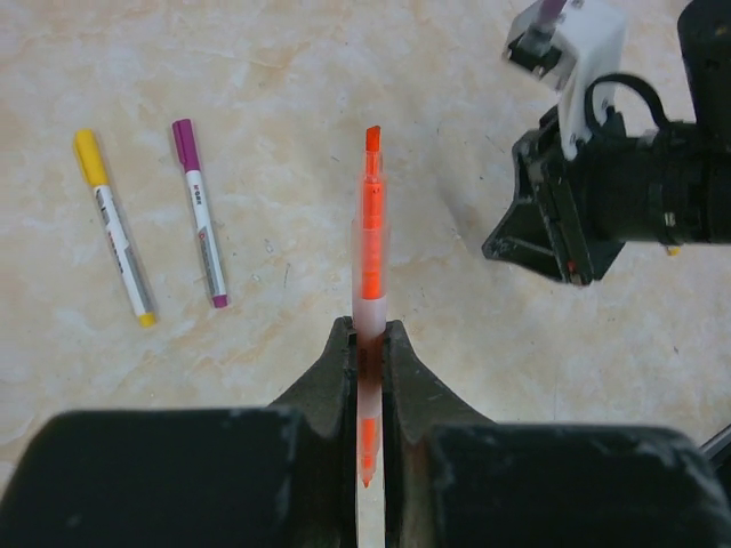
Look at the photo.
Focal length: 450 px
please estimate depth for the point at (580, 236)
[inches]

About 9.9 inches.

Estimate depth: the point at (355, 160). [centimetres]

Maybe 36.5 centimetres.

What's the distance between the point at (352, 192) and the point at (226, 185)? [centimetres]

Best guess: 9.6 centimetres.

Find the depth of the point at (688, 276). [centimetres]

Depth: 44.3 centimetres.

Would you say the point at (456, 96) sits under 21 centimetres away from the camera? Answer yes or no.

no

